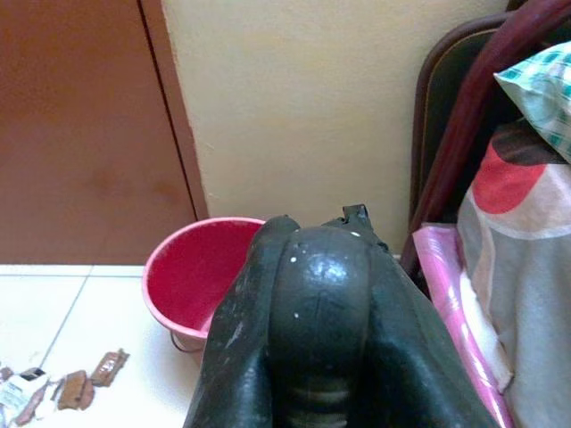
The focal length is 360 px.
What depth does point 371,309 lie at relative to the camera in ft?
0.197

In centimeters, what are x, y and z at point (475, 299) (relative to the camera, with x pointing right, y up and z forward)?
(27.0, -13.1, 51.6)

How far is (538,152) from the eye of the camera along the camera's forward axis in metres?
0.430

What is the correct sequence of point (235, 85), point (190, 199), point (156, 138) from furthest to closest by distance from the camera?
point (190, 199) > point (156, 138) > point (235, 85)

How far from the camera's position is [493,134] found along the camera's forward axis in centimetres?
49.7

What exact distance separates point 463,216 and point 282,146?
355 millimetres

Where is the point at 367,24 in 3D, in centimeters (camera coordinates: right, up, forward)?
(12.5, 28.5, 56.0)

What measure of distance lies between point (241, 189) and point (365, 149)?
11.20 inches

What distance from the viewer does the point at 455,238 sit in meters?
0.602

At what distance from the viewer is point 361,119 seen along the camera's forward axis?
0.670 meters

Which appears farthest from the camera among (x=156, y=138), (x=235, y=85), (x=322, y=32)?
(x=156, y=138)

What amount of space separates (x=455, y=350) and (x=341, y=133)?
0.657 meters

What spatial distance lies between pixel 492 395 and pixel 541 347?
9.7 centimetres

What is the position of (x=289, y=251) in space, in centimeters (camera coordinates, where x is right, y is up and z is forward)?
(0.1, -0.8, 6.4)

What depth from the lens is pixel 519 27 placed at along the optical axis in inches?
17.41

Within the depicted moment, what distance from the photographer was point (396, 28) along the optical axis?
560mm

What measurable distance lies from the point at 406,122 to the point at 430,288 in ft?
0.985

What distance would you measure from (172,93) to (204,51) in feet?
0.351

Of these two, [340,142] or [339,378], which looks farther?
[340,142]

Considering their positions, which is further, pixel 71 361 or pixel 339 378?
pixel 71 361

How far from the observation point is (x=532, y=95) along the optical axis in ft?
1.403

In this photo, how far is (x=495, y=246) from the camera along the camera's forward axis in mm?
474
